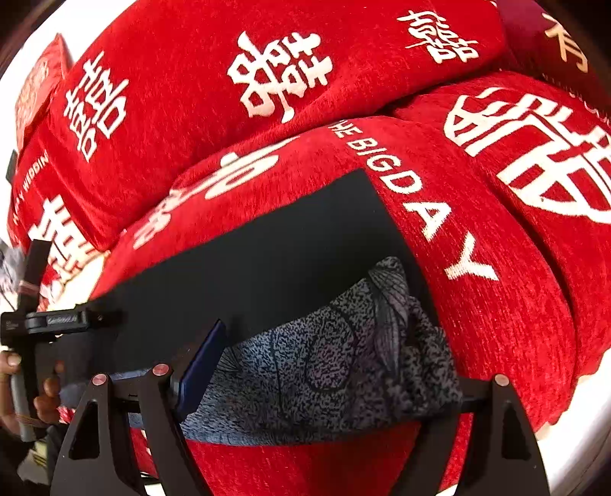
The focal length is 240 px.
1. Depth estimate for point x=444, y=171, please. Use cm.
16.8 cm
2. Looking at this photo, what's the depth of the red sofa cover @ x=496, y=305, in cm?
9.4 cm
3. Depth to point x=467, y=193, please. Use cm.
14.6 cm
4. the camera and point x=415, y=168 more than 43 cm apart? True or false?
false
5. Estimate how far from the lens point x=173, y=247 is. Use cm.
25.3 cm
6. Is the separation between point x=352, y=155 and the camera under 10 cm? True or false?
false
